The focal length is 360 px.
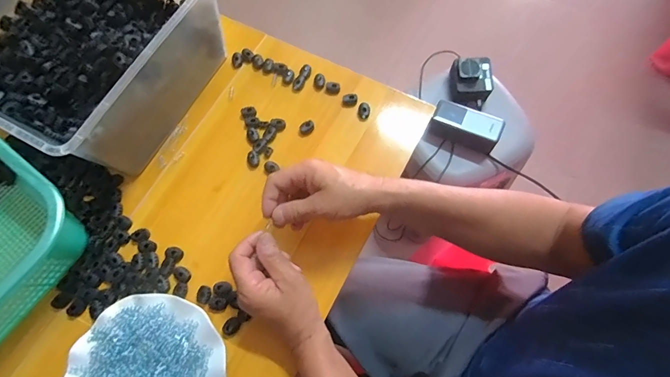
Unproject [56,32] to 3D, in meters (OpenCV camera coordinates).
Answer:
(-0.397, -0.222, 0.515)

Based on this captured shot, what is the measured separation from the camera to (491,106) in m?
0.74

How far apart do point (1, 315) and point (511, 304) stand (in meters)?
0.62

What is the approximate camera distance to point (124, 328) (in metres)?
0.42

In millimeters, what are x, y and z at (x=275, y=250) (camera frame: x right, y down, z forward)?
(-65, 68, 396)

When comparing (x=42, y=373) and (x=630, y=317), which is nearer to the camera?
(x=630, y=317)

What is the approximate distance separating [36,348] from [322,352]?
0.38 meters

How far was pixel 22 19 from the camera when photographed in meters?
0.51

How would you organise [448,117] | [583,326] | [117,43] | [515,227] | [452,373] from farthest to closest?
1. [448,117]
2. [117,43]
3. [452,373]
4. [515,227]
5. [583,326]

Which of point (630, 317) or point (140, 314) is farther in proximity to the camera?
point (140, 314)

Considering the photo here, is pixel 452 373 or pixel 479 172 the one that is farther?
pixel 479 172

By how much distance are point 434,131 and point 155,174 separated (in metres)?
0.51

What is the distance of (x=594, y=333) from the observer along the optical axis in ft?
0.93

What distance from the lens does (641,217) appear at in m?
0.29

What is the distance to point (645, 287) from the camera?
0.25m

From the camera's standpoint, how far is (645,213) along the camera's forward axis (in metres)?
0.29

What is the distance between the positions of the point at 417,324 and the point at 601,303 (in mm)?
256

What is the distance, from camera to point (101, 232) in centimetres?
47.8

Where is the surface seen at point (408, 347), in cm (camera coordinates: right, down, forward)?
(10.2, 22.2, 50.3)

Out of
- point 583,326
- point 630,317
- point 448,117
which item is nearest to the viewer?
point 630,317

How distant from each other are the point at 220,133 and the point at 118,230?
0.19 metres

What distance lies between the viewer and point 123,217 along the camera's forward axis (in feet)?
1.60

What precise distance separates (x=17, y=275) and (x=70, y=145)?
165 mm
